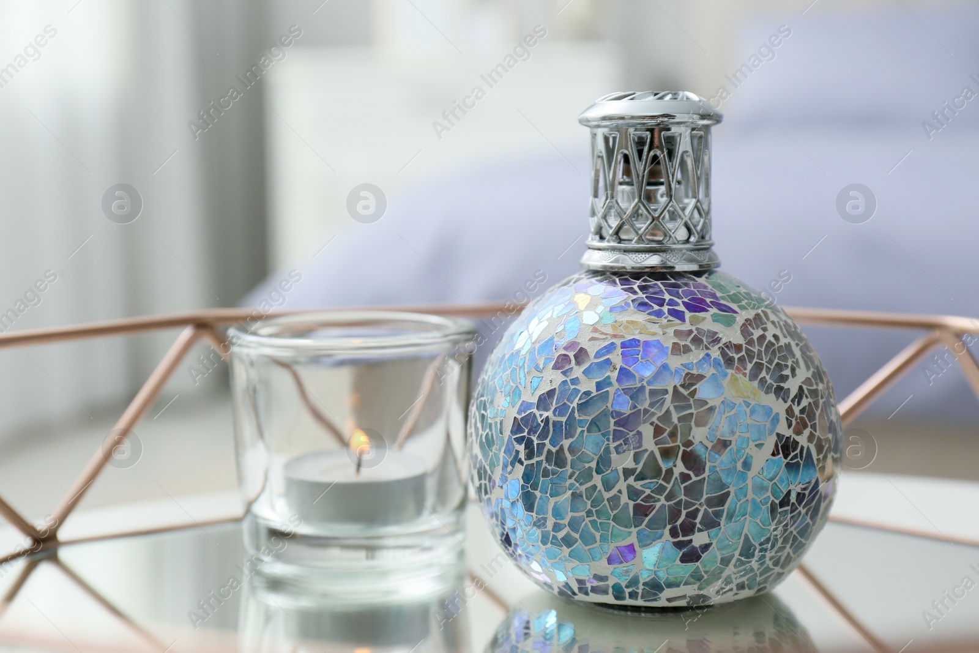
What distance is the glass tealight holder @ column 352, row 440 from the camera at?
43.2 cm
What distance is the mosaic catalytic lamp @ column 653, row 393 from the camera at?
36.2 cm
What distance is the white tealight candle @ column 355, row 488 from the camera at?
41.9 cm
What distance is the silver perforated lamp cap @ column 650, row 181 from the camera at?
37.5 cm
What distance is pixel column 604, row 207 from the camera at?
38.2 cm
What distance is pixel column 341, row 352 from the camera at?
40.9 cm
